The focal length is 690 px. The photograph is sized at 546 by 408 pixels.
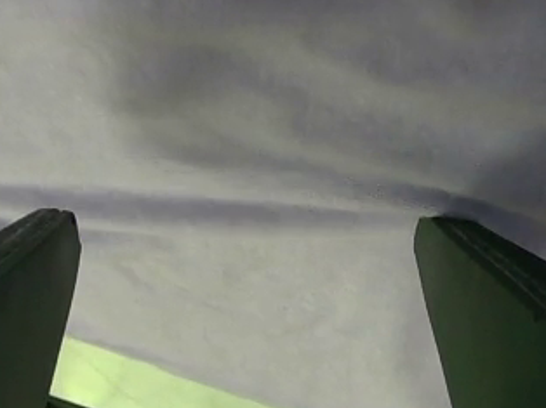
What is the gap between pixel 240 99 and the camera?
13.2 centimetres

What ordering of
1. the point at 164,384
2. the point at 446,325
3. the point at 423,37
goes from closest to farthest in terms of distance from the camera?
the point at 423,37
the point at 446,325
the point at 164,384

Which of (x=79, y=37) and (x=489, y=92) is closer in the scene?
(x=489, y=92)

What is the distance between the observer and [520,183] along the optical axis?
0.398 ft

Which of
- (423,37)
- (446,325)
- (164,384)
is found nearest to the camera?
(423,37)

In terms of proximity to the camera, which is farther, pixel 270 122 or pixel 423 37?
pixel 270 122

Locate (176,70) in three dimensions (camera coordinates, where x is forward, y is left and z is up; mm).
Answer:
(131, 19, 26)

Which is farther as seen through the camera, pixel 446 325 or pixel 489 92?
pixel 446 325

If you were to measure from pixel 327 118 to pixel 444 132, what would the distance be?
0.069ft

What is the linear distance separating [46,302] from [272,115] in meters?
0.054

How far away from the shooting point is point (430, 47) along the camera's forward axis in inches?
4.12

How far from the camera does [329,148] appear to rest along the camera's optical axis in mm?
133

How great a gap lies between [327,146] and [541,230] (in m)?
0.043

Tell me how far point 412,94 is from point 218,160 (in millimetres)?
53

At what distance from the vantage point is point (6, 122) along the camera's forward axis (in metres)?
0.168

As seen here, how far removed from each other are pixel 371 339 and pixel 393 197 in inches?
2.66

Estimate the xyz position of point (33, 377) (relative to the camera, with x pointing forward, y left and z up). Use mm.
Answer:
(121, 41, -30)

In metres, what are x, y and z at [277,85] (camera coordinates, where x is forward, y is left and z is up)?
(0.125, -0.001, 0.022)

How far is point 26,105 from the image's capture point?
159 millimetres

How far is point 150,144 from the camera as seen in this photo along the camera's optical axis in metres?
0.154

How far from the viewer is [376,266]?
16.8 centimetres

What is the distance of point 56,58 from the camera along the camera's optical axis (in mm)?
142

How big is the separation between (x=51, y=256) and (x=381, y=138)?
65mm
